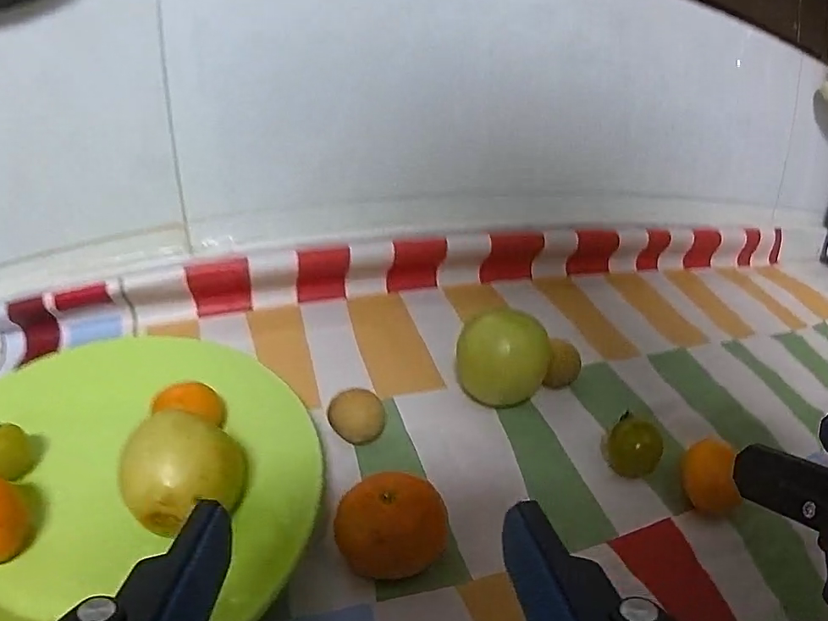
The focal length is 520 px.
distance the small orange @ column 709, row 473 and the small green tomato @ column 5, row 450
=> 0.320 m
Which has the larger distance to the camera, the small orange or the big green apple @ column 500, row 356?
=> the big green apple
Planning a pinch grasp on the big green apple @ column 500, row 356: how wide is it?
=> 0.048 m
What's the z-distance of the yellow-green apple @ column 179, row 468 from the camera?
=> 0.173 m
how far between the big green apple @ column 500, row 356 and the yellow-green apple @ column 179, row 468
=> 0.153 m
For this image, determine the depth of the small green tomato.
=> 0.200 m
